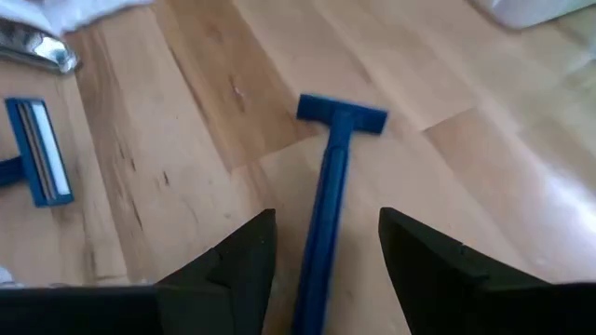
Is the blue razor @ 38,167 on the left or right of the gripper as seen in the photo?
left
